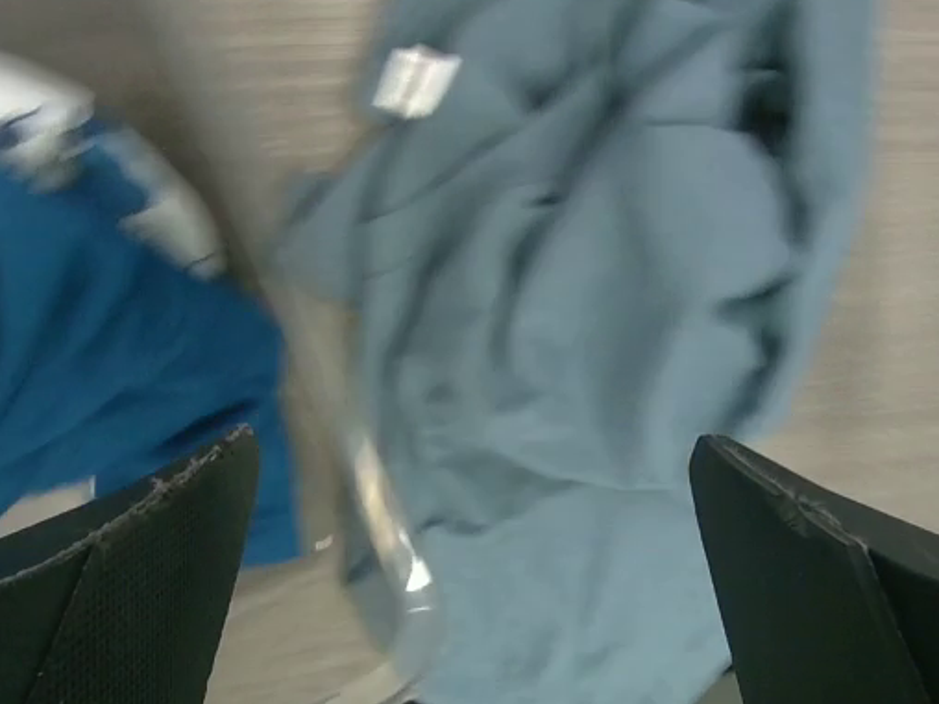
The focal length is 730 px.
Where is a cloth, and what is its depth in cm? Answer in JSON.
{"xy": [583, 259], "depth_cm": 30.1}
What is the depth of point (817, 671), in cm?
9.6
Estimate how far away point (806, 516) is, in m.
0.100
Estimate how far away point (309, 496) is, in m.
0.352
